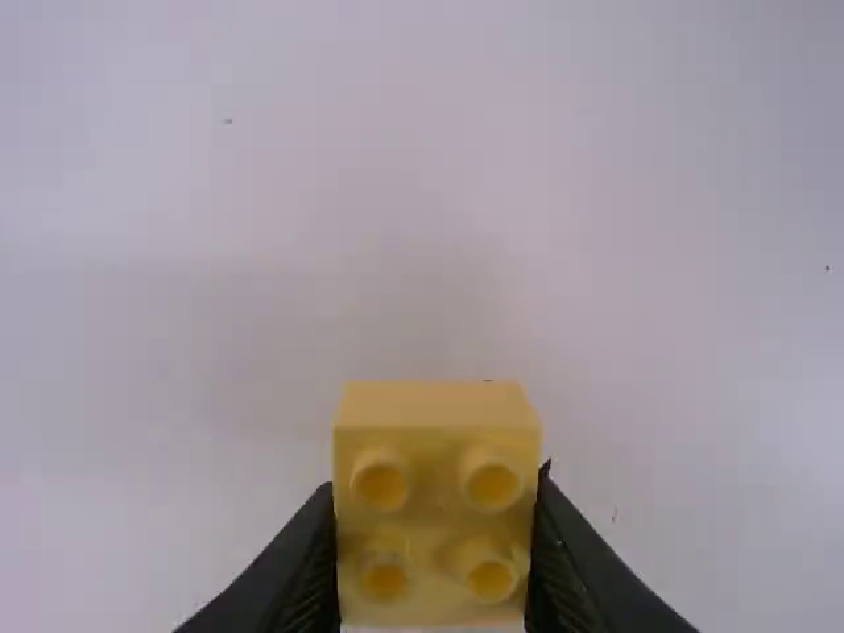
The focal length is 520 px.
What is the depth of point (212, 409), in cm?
16.0
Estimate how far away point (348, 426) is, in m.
0.079
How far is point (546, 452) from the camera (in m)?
0.158
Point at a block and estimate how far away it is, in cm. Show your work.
Position in the image: (438, 458)
Edge pixels: (335, 503), (533, 503)
Size in the image = 533 - 335 = 198 px
True size ≈ 3.1 cm
Distance = focal length * true size / size in the image = 520 * 3.1 / 198 = 8.1 cm
